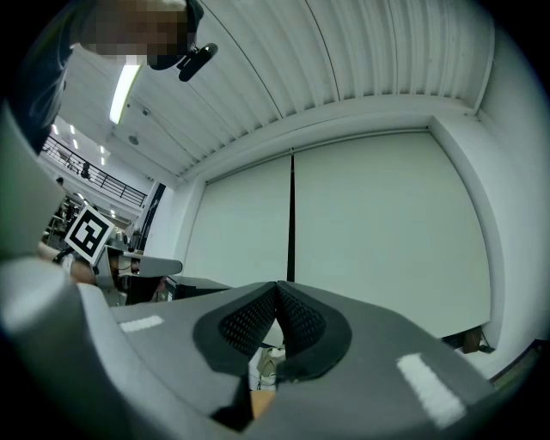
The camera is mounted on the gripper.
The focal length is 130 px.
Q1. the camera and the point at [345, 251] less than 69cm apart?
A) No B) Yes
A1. A) No

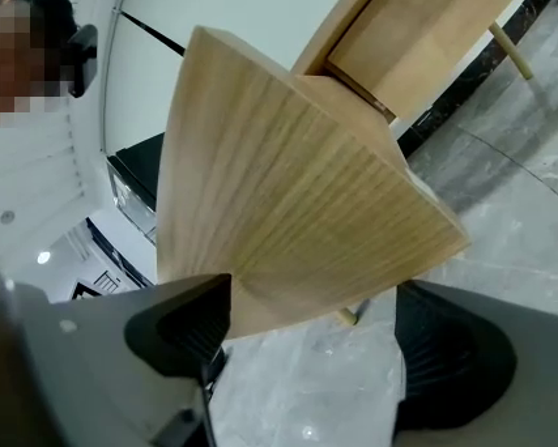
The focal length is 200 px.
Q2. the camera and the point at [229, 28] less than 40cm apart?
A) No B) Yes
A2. A) No

